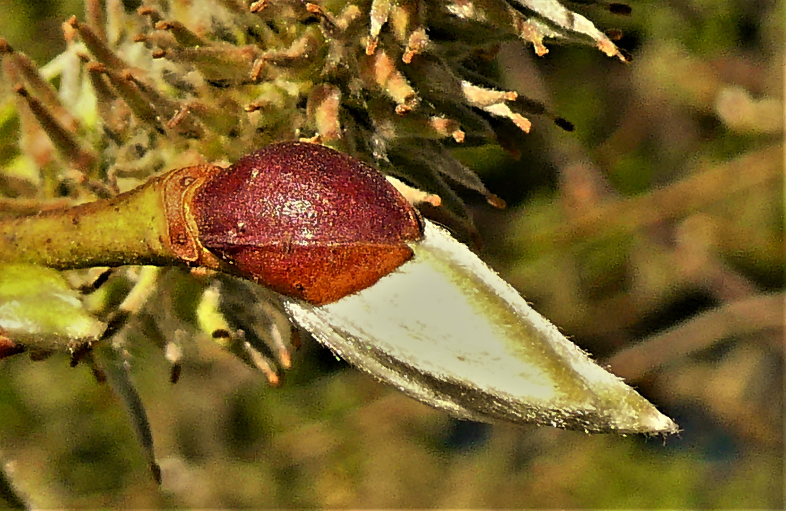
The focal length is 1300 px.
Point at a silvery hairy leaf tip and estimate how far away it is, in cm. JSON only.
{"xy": [473, 346], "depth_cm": 3.3}
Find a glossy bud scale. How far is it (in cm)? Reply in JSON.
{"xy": [306, 221], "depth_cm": 3.3}
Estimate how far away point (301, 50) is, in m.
0.043
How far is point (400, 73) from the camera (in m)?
0.042
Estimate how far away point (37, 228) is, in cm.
3.8
